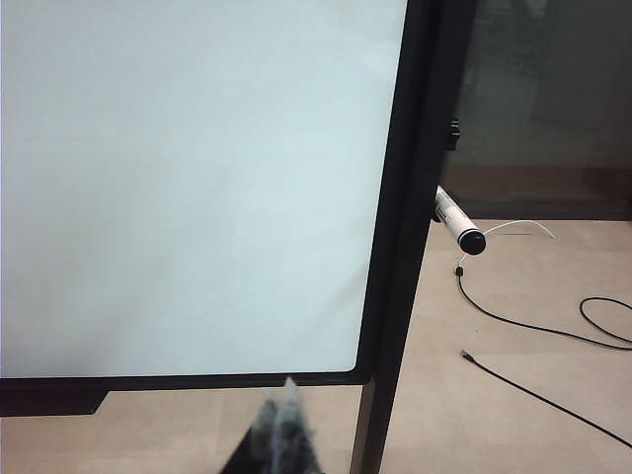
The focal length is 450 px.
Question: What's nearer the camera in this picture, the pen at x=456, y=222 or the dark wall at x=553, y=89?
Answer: The pen, I think.

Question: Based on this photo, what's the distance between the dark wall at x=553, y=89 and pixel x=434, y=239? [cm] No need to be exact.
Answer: I get 82 centimetres.

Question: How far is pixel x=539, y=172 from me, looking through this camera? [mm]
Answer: Looks like 2156 millimetres.

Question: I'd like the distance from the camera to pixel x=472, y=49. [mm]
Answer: About 1826 millimetres.

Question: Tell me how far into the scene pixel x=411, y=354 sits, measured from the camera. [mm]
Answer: Around 1367 millimetres.

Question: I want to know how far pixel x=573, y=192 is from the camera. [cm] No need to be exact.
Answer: About 224 centimetres.

